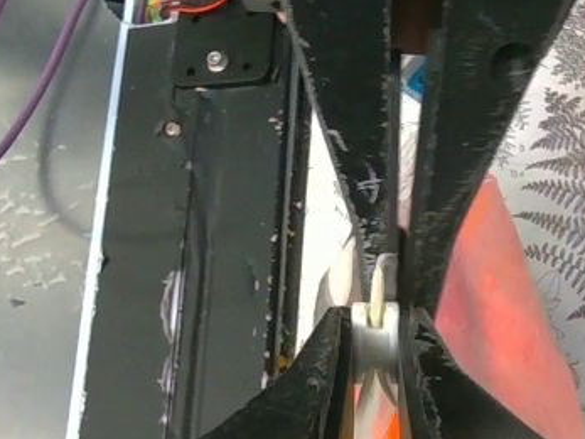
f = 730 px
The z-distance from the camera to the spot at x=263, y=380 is 44.0 cm.
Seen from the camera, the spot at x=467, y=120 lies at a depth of 12.9 cm.
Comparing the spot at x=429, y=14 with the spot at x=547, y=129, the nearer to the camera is the spot at x=429, y=14.
